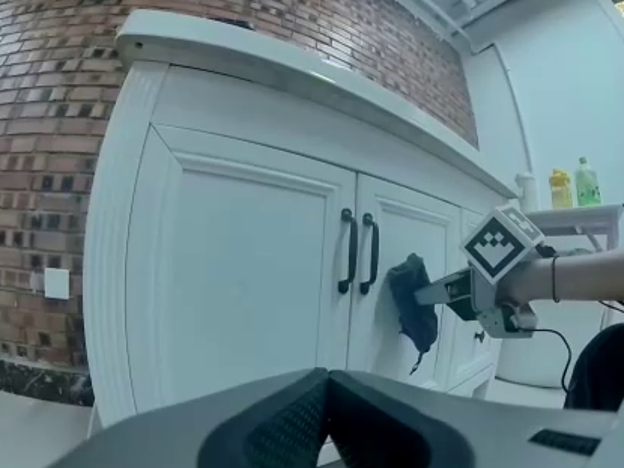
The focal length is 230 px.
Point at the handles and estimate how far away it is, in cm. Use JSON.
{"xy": [352, 250], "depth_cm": 33.8}
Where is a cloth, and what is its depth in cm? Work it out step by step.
Location: (409, 300)
Edges: (399, 316), (434, 307)
Apparent size = √((434 − 399)² + (316 − 307)²) = 36 px
True size ≈ 5.7 cm
Depth = focal length × true size / apparent size = 230 × 5.7 / 36 = 36.4 cm
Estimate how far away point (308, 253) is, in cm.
31.7
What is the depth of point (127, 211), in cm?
20.6
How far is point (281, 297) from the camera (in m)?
0.298
